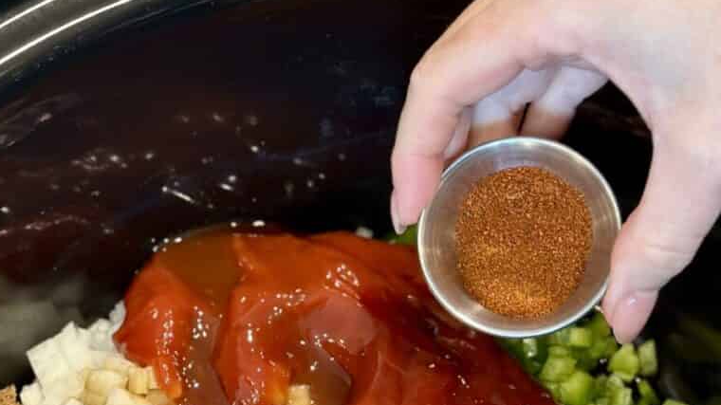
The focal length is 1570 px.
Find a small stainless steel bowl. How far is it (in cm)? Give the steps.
Location: (447, 220)
Edge pixels: (430, 285), (602, 177)
Size in pixels = sqrt((602 - 430)^2 + (285 - 177)^2) = 203 px
Real size ≈ 6.2 cm
Distance = focal length * real size / size in pixels = 1570 * 6.2 / 203 = 48.0 cm
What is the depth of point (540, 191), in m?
0.47
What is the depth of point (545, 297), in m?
0.47
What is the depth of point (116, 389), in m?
0.50
